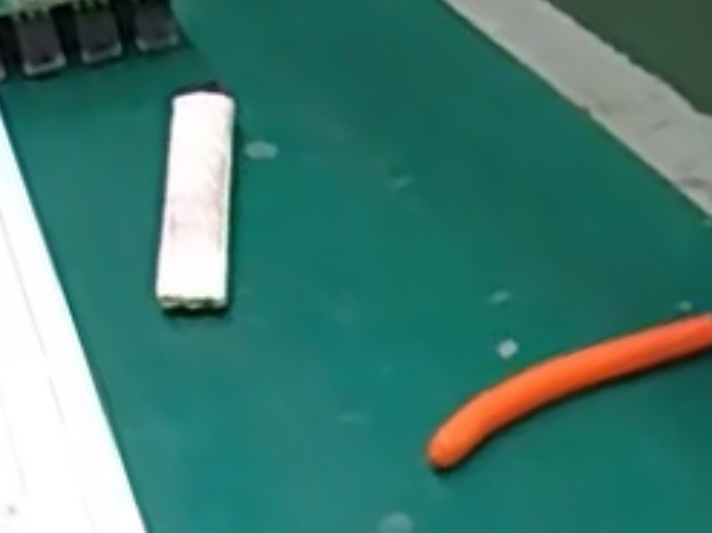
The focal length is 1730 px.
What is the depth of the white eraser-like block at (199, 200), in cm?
58.0
